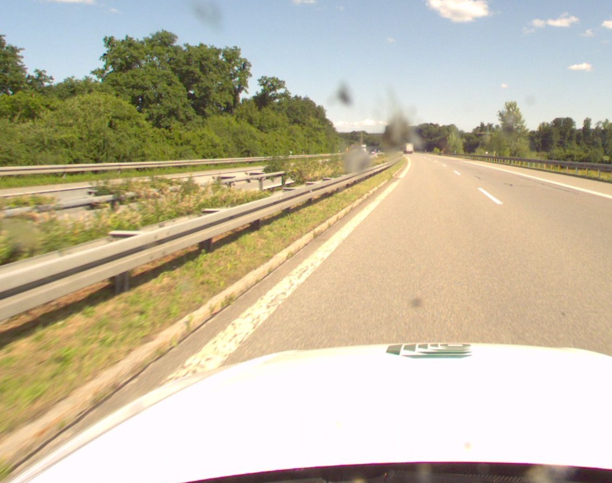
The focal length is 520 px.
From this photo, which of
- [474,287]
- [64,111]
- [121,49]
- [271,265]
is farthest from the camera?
[121,49]

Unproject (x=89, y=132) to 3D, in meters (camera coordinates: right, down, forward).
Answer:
(-11.26, -6.00, 30.63)

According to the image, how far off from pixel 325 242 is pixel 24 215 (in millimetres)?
4302

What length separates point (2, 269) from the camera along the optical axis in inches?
173

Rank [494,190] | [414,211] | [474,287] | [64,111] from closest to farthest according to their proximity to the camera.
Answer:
[474,287]
[414,211]
[494,190]
[64,111]

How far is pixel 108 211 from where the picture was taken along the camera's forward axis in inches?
264

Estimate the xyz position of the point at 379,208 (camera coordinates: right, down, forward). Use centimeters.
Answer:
(196, -82, 1348)

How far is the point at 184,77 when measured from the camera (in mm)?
79739

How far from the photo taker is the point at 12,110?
33679 mm

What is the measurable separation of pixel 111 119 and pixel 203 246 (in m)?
28.7

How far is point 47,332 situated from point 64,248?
0.78m

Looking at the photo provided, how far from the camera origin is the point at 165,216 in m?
6.75

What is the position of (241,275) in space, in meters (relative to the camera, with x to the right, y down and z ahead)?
(-0.67, 0.36, 6.51)

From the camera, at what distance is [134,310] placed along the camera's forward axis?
5.05 m

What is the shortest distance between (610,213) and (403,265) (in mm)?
6650

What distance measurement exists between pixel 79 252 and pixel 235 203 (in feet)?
13.4

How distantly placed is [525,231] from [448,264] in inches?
117

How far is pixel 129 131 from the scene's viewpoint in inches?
1335

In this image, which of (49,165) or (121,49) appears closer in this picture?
(49,165)

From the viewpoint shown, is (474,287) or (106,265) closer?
(106,265)

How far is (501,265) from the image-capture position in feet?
21.4

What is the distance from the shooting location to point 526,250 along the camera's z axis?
7.21m
